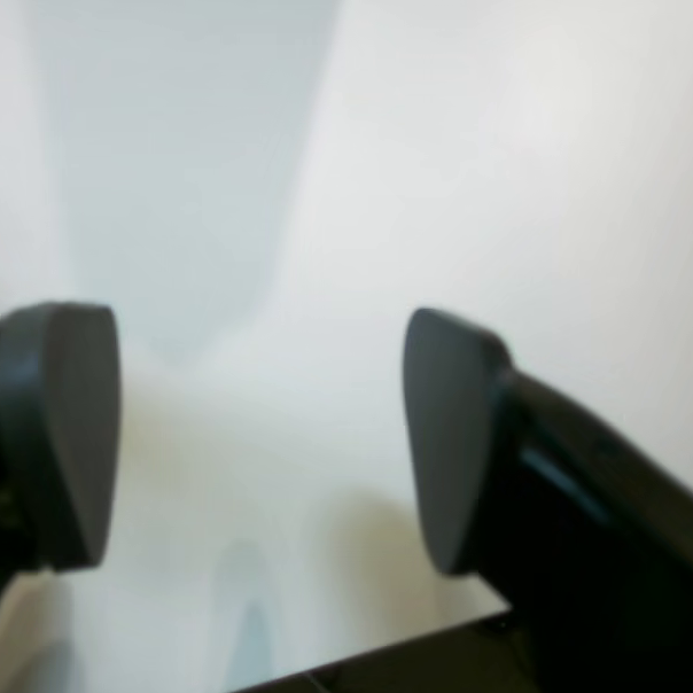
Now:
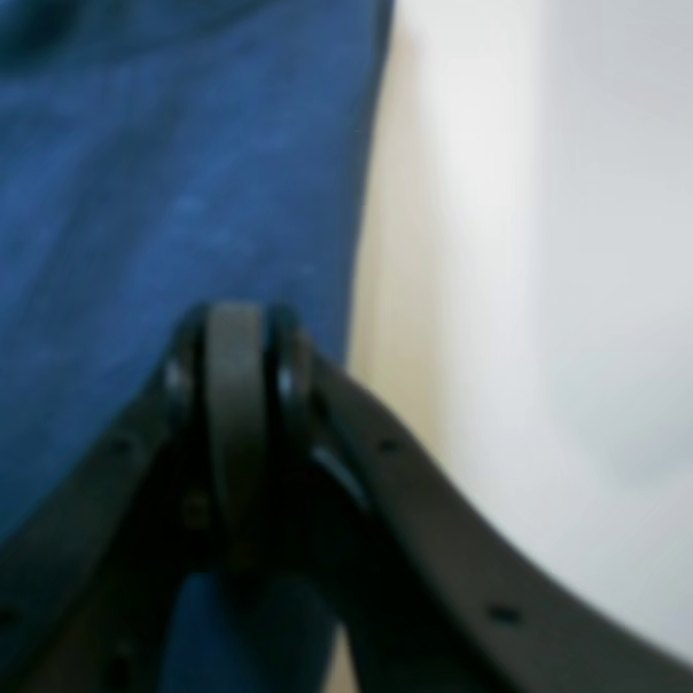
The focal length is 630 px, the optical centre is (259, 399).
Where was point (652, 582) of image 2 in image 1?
[227, 430]
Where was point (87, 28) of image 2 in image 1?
out of view
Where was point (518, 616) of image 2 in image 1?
on the gripper
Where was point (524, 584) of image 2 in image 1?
on the gripper
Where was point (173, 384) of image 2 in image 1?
on the gripper
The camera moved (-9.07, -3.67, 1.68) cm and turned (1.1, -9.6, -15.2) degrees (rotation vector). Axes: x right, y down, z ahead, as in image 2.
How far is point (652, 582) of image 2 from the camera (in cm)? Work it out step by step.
Same point in image 1: (227, 430)
Lens distortion: small
Without the rotation = (227, 430) rotated by (-1.1, 9.6, 15.2) degrees = (323, 447)
Shift in x = 323 - 652 = -329 px
Pixels from centre = 323 - 259 = 64 px
Depth = (focal length * move right - pixels from centre * move ahead) / shift = (630 * (-9.07) - 64 * 1.68) / (-329) = (-5714.1 - 107.52) / (-329) = -5821.62 / (-329) = 17.7 cm
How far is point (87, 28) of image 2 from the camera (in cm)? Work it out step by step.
Same point in image 1: out of view, so can't triangulate
Depth by eye: about 17.0 cm
